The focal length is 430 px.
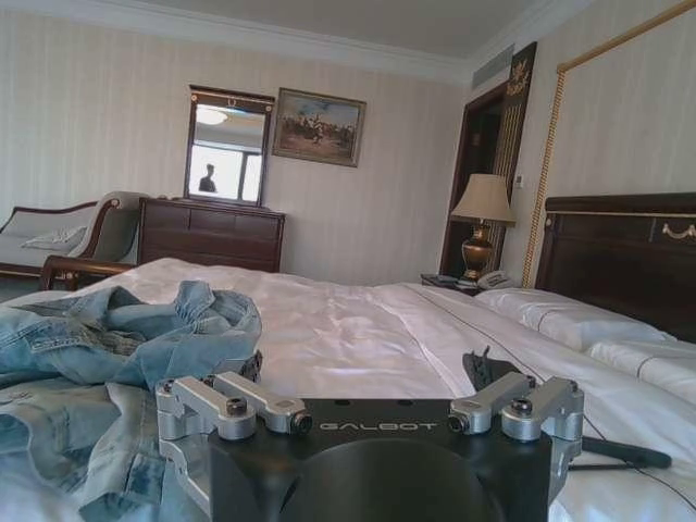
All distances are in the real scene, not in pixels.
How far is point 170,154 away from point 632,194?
11.485ft

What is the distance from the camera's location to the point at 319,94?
12.819ft

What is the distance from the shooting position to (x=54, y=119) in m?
3.646

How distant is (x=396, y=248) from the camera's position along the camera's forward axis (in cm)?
419.8

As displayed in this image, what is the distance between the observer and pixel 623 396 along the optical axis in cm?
83.6

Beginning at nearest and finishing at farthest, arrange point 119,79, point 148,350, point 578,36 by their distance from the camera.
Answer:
point 148,350 < point 578,36 < point 119,79

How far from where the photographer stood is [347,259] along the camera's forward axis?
4150 mm

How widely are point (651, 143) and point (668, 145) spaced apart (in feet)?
0.297

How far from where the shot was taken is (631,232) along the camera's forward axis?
1.856 meters

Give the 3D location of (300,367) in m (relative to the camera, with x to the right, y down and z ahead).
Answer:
(-0.096, 0.238, 0.976)

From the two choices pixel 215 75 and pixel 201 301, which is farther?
pixel 215 75

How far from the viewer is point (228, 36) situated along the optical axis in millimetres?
3737

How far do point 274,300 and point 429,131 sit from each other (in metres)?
3.094

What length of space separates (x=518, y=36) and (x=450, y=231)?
1703 millimetres

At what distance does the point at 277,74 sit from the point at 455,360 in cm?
350.9

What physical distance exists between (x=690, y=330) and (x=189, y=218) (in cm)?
321.6

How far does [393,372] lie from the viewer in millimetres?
979

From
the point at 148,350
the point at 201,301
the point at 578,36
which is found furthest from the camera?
the point at 578,36

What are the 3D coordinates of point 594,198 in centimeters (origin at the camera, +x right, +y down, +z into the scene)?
(124.8, -32.1, 209.2)

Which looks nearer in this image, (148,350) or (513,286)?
(148,350)

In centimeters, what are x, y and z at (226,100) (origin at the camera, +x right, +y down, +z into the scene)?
(-102.7, -144.5, 376.4)

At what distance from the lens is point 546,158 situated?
8.609 ft
